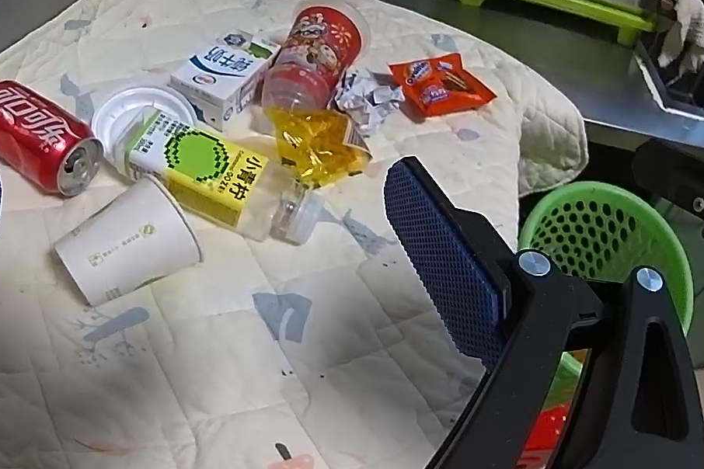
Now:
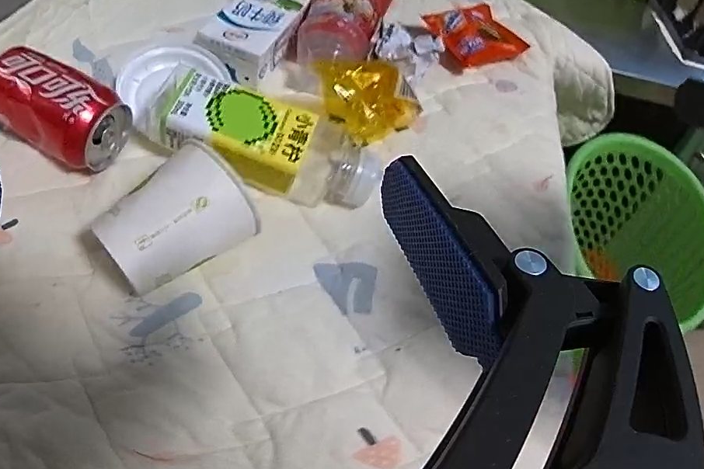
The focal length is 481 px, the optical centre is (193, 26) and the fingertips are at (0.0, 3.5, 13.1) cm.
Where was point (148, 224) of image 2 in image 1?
[101, 244]
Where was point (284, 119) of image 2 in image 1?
[235, 161]
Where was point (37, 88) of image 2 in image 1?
[20, 120]
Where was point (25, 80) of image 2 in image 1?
[10, 111]
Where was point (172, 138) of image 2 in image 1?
[135, 171]
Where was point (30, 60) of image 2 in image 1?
[16, 94]
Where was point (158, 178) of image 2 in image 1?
[114, 207]
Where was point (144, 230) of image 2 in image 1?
[97, 249]
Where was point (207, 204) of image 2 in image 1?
[154, 232]
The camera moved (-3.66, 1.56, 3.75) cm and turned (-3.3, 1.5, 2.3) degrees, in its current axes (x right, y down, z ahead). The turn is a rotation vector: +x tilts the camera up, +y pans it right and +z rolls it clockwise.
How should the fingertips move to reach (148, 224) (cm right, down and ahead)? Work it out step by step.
Match in image 1: (101, 244)
Lens distortion: too large to triangulate
Depth by eye ~ 25.0 cm
Right of the camera ~ -2.5 cm
Down from the camera ~ 11.0 cm
From the fingertips = (right, down, depth) - fingertips = (-2.5, 11.0, 25.0) - (0.0, 3.5, 13.1) = (-2.5, 7.5, 11.9) cm
Between the fingers? no
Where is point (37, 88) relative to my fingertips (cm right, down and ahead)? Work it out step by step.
Match in image 1: (20, 120)
Lens distortion: too large to triangulate
Depth by eye ~ 33.6 cm
Right of the camera ~ -11.4 cm
Down from the camera ~ 4.6 cm
From the fingertips = (right, down, depth) - fingertips = (-11.4, 4.6, 33.6) - (0.0, 3.5, 13.1) = (-11.4, 1.1, 20.5) cm
Between the fingers? no
